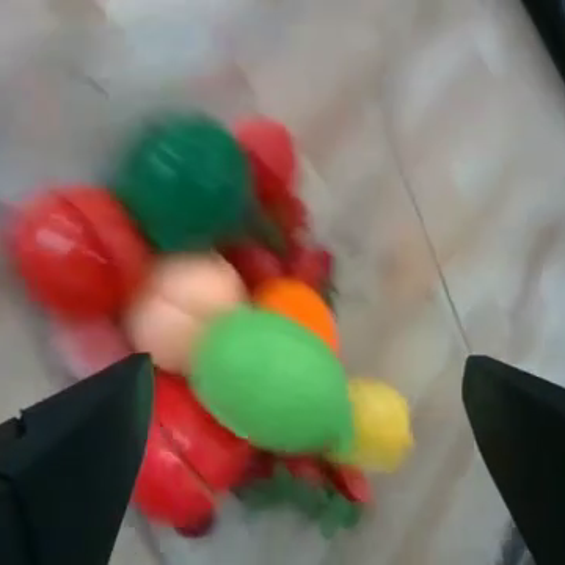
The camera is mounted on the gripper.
Prompt: What distance is the small dark red round fruit at 77,250 from the robot's fingertips?
1: 2 inches 2: 22 inches 3: 10 inches 4: 5 inches
Response: 4

